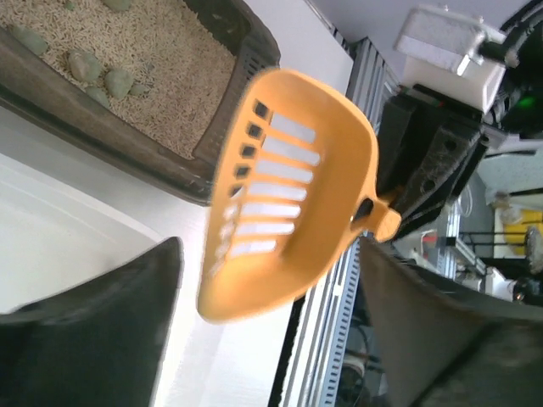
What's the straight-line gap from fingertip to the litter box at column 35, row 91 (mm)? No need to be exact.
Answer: ~228 mm
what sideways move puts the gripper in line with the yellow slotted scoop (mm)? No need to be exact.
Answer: 6 mm right
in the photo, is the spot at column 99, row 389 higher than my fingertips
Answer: no
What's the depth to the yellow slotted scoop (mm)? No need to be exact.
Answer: ~184 mm
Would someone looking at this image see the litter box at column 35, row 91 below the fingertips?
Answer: no
